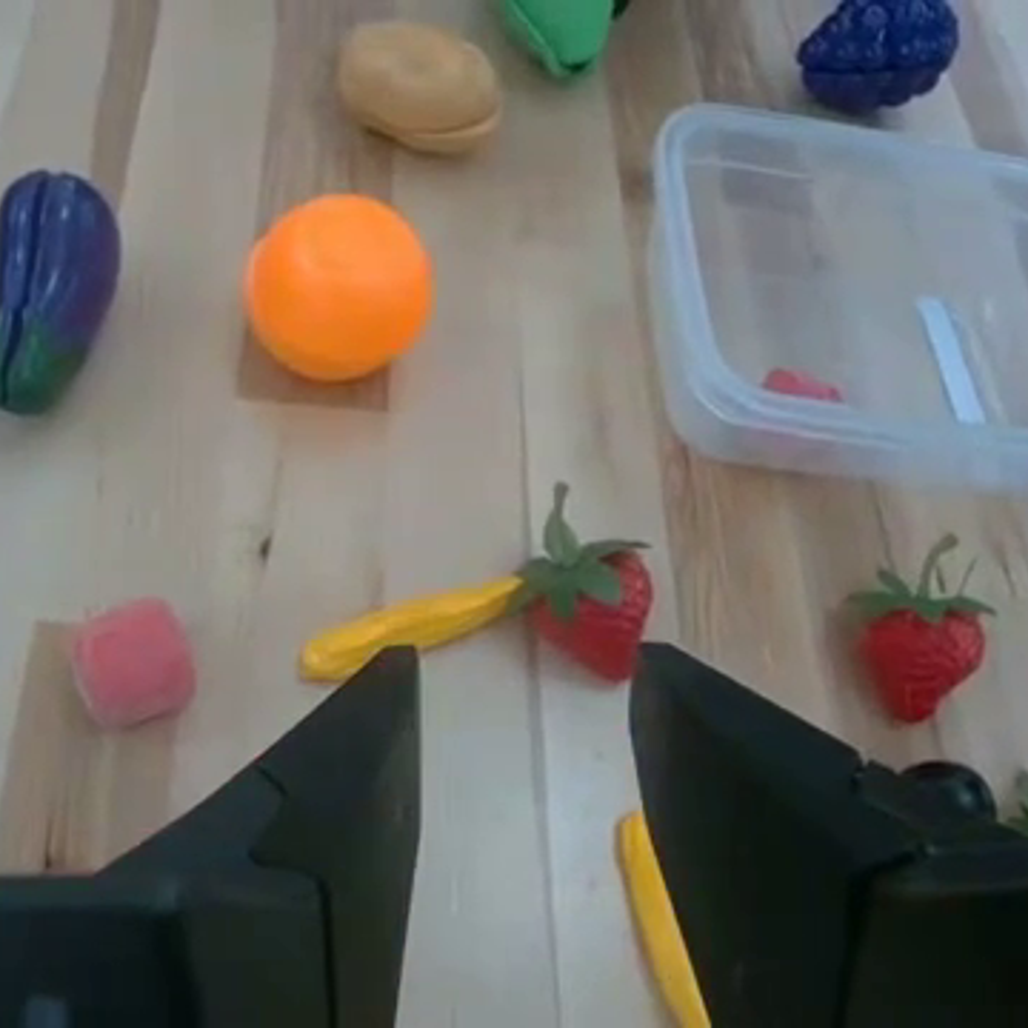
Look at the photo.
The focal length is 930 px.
Given the yellow pepper at pixel (421,623) and the pink cube at pixel (129,655), return the one closer to the camera. Use a full sentence. Depth-wise, of the yellow pepper at pixel (421,623) and the pink cube at pixel (129,655), the nearer is the pink cube.
How much is the width of the pink cube at pixel (129,655)? In cm, please. Use a full sentence. The span of the pink cube at pixel (129,655) from edge to edge is 2.5 cm.
I'd like the distance from the camera to the purple eggplant. In cm, please. Use a full sentence. Measured from the camera, the purple eggplant is 25.5 cm away.
